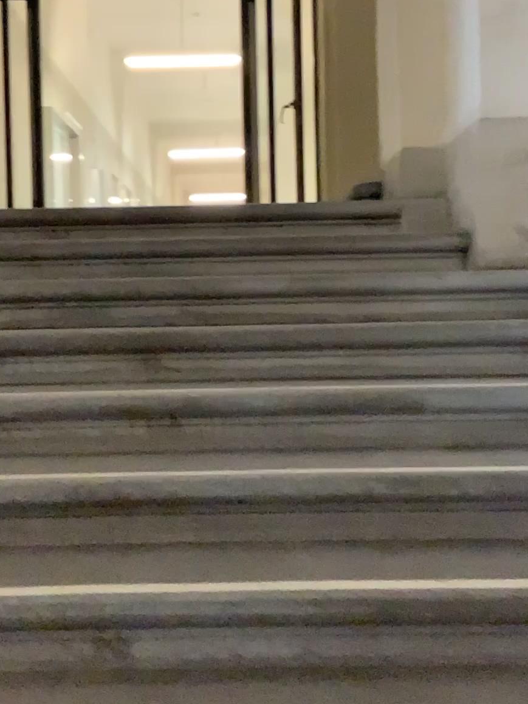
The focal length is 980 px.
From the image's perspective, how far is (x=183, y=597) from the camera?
5.67ft

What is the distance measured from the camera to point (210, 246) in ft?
10.8

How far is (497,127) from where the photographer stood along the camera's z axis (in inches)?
120

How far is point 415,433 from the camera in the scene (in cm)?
228

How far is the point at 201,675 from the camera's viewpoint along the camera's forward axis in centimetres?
168

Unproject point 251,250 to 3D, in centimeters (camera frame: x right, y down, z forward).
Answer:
(-4, -34, 325)

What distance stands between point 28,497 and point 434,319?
126 centimetres

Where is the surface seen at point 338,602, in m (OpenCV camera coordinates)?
(0.13, 0.43, 1.69)

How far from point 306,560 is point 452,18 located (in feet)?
7.09

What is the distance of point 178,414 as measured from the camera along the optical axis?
2.36 meters

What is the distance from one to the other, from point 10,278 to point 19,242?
0.33 m

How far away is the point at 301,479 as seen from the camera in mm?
2089

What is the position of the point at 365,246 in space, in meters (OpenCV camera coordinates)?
(0.34, -0.36, 3.30)

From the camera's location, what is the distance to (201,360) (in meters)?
2.58

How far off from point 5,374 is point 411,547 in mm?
1157

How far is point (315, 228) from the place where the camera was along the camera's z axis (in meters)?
3.48
